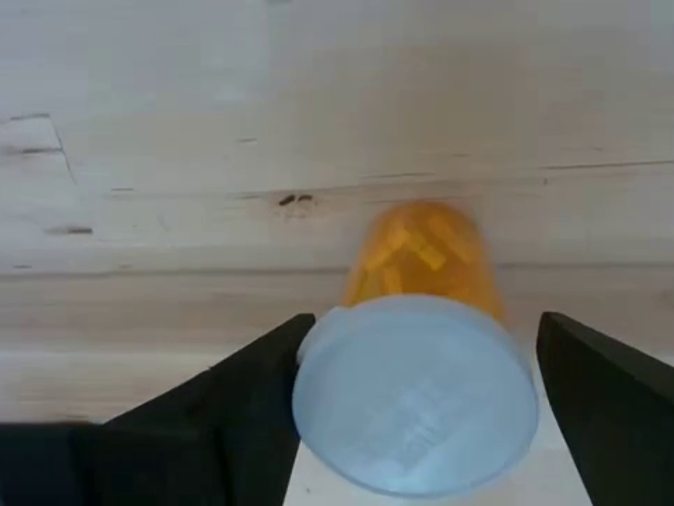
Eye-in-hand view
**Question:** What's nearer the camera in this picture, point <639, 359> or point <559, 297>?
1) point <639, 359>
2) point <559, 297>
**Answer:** 1

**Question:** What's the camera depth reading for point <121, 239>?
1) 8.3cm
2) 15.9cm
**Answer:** 2

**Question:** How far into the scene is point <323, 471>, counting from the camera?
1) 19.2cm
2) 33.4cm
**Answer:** 1

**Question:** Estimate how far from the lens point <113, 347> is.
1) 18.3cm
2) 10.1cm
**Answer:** 1

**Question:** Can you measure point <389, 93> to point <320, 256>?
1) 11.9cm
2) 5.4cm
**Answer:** 2

